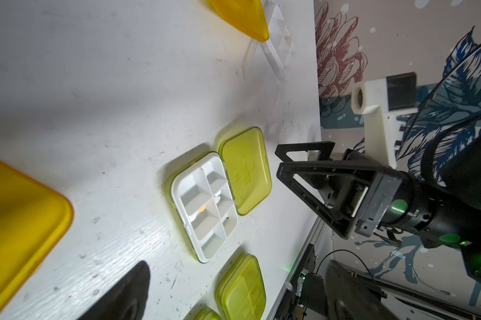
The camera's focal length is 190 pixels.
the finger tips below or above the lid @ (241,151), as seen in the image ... Below.
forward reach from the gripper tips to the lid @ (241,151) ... 16.7 centimeters.
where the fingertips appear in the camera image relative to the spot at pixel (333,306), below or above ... Above.
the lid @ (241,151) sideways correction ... 0.8 centimeters right.
